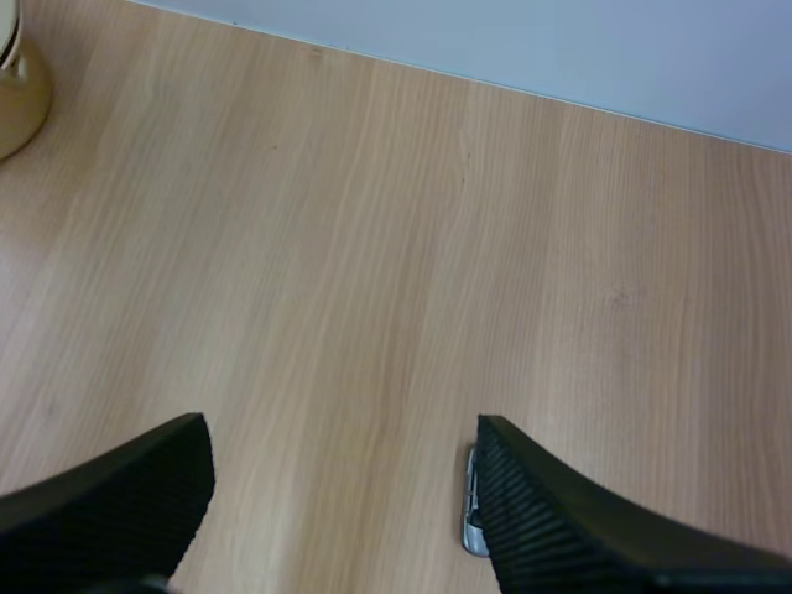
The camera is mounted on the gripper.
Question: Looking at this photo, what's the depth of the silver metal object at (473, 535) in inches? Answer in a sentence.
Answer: I'd say 11.7 in.

